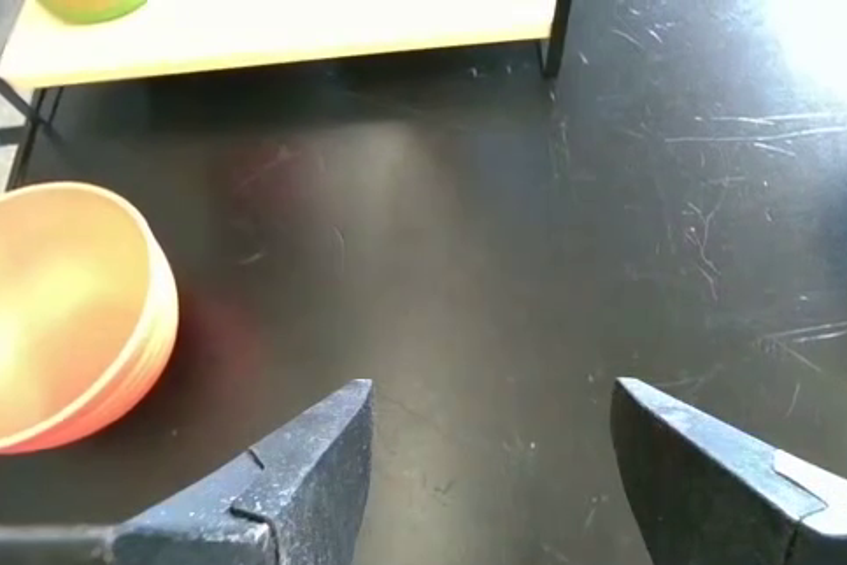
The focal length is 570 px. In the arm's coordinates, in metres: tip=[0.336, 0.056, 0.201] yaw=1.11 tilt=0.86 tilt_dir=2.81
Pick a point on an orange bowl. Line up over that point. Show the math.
Orange bowl: pixel (37, 307)
Spot straight below the gripper: (531, 538)
Offset right in the image ≈ -0.288 m
Offset up in the image ≈ 0.128 m
Image right, in the arm's axes = (cos(yaw), sin(yaw)) = (cos(1.11), sin(1.11)) = (0.445, 0.896)
Image up, in the arm's axes = (-sin(yaw), cos(yaw)) = (-0.896, 0.445)
Move = offset right × image right + offset up × image up = -0.288 × (0.445, 0.896) + 0.128 × (-0.896, 0.445) = (-0.243, -0.201) m
Goal = tip + move = (0.336, 0.056) + (-0.243, -0.201) = (0.093, -0.145) m
Length of the move = √((-0.243)² + (-0.201)²) = 0.315 m
Already lined up (within 0.02 m)? 0.315 ≥ 0.02, so no
